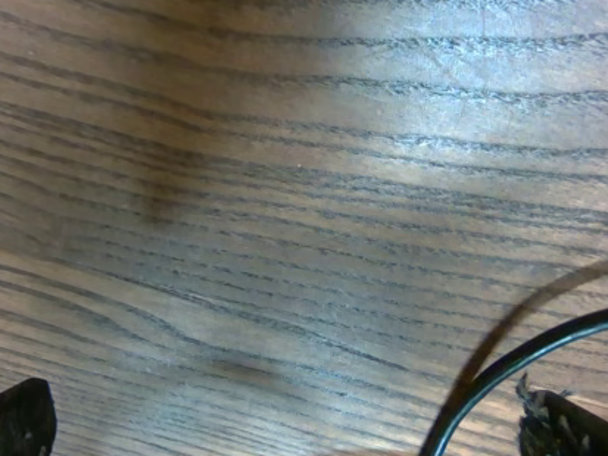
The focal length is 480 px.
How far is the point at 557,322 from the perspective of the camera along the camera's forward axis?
13.3 centimetres

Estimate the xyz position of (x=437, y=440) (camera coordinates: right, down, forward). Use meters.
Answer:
(0.041, 0.066, 0.147)

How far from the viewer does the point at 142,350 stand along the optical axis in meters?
0.14

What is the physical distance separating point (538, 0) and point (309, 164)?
62 millimetres

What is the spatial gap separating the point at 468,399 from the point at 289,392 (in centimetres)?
5.3

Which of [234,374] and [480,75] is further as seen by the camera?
[234,374]

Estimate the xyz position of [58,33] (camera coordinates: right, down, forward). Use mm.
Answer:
(-57, -45, 110)

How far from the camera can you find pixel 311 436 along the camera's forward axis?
0.15 meters

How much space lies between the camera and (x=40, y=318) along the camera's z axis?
13.6 centimetres

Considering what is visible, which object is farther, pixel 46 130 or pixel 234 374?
pixel 234 374

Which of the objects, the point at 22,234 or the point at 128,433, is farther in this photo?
the point at 128,433

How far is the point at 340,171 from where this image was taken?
12.0cm

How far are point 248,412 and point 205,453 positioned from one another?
23 mm

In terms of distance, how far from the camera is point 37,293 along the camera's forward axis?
13.4 cm

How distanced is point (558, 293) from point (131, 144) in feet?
0.39

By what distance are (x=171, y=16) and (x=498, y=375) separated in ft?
0.42

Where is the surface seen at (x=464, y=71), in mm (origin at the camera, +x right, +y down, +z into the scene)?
(37, -36, 111)

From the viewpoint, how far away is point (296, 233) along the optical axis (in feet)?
0.41

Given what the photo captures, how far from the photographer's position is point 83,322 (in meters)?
0.14

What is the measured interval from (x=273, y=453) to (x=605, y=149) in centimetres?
12.9

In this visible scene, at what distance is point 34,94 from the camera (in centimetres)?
11.5
